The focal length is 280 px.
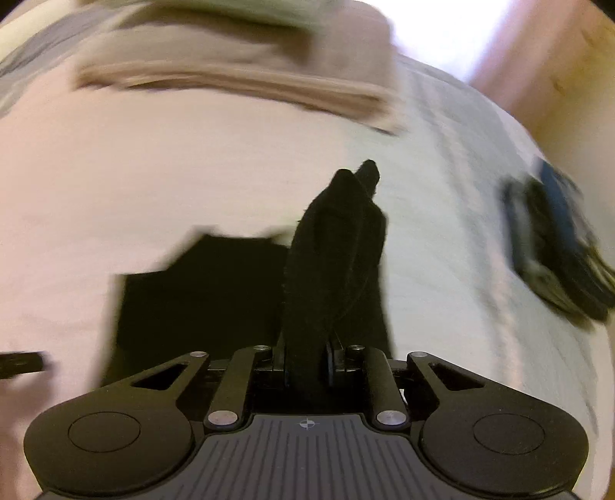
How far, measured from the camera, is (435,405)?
61mm

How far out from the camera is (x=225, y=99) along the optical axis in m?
0.397

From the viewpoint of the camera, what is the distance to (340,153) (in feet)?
1.243

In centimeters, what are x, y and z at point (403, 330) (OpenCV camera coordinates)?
(10.6, 6.7, 26.8)

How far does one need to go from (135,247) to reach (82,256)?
0.064 meters

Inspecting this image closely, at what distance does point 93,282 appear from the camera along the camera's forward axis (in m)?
0.223

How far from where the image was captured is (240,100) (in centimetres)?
40.2

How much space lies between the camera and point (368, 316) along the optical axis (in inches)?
10.23

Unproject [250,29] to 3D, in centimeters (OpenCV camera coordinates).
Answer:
(-9.1, -44.0, 38.9)

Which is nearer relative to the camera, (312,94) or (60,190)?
(60,190)

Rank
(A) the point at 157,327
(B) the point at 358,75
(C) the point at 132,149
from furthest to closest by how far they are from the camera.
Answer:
(B) the point at 358,75, (C) the point at 132,149, (A) the point at 157,327

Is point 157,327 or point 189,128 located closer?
point 157,327

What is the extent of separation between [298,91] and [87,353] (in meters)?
0.484

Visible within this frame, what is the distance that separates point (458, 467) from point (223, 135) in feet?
1.322

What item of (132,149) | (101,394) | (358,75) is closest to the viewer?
(101,394)

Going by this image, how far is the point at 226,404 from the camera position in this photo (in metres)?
0.062

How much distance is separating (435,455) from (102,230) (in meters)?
0.325

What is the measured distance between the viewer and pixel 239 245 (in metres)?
0.275

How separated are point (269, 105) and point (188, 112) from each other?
13.1 centimetres

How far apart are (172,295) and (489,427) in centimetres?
24.7

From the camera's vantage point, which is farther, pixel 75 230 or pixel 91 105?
pixel 91 105

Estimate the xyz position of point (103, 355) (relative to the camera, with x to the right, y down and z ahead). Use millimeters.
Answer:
(-171, 79, 195)

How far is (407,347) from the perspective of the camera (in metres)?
0.260
